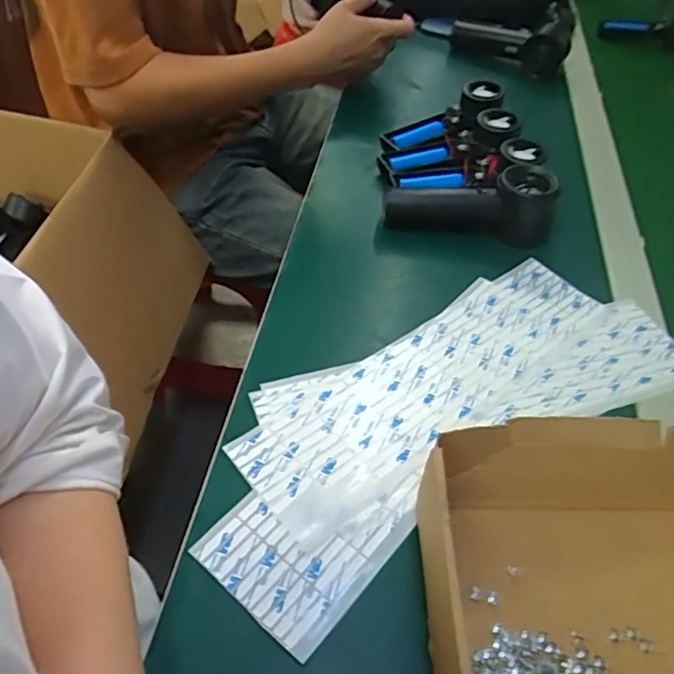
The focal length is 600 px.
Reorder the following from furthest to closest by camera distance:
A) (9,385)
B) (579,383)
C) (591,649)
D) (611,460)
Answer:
(579,383) → (611,460) → (591,649) → (9,385)

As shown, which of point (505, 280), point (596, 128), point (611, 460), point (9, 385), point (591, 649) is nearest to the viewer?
point (9, 385)

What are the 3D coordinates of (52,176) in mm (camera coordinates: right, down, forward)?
(-402, -226, 845)

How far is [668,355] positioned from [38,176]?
2.689 ft

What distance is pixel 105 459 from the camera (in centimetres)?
34.9

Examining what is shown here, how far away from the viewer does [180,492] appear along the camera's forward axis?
1275mm

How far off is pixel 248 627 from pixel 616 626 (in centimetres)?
21.1

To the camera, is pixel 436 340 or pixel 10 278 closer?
pixel 10 278

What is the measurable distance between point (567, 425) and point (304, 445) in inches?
6.78

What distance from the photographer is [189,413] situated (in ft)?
4.114

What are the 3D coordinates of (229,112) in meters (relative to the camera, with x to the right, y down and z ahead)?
(-0.155, -0.325, 0.865)

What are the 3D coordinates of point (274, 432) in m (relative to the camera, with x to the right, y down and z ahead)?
(-0.044, 0.067, 0.418)

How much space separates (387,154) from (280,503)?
0.418 metres

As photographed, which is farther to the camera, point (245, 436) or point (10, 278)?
point (245, 436)

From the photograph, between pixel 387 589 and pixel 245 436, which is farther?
pixel 245 436

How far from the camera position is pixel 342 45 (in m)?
0.746

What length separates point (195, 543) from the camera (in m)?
0.363

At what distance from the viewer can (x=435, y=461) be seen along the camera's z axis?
1.083ft

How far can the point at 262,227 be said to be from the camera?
33.94 inches

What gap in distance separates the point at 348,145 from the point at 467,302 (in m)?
0.258

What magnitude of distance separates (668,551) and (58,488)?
1.218ft

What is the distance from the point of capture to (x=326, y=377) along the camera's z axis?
1.488ft

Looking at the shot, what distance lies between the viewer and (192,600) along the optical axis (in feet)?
1.125
